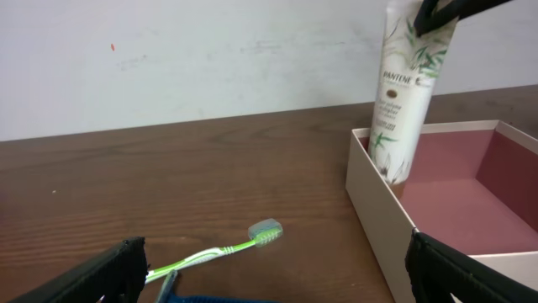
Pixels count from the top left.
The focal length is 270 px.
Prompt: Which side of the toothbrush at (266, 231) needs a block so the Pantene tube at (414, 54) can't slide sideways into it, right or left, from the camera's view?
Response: right

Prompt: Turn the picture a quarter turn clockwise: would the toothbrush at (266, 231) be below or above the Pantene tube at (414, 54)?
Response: above

